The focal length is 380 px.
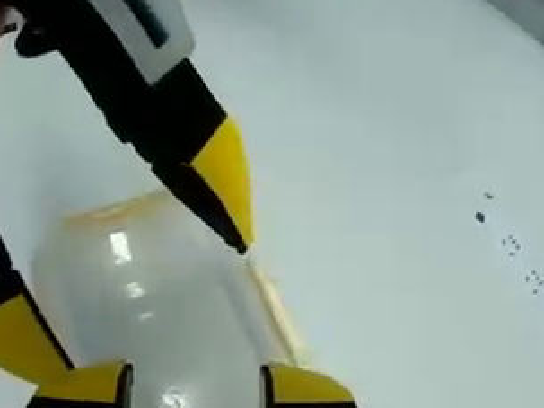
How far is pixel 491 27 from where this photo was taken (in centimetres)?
57.6

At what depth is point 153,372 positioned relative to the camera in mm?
209

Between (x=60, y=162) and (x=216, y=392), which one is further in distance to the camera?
(x=60, y=162)

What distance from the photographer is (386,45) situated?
456 millimetres

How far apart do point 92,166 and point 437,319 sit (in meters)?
0.298

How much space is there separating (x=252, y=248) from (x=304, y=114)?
0.152 metres

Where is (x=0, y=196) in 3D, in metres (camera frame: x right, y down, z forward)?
(-0.223, -0.003, 0.257)

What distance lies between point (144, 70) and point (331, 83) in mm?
327

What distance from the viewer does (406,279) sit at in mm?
269

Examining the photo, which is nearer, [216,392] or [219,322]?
[216,392]

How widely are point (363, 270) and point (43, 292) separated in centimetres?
22.7

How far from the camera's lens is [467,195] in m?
0.324

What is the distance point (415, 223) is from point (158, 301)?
0.680 ft

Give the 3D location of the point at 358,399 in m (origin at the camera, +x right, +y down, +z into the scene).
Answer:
(0.061, 0.124, 0.217)

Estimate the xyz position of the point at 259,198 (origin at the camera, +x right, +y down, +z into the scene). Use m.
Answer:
(-0.010, -0.004, 0.292)

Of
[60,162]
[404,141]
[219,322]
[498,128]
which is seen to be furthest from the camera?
[498,128]

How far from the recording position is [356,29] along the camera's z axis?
469mm

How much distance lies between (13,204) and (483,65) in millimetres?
611

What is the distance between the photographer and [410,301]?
0.850ft

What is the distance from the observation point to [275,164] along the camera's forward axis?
0.313 metres

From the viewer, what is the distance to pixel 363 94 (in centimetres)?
38.4

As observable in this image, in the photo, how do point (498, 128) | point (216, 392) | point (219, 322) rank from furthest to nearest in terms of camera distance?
1. point (498, 128)
2. point (219, 322)
3. point (216, 392)

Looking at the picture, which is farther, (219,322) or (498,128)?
(498,128)
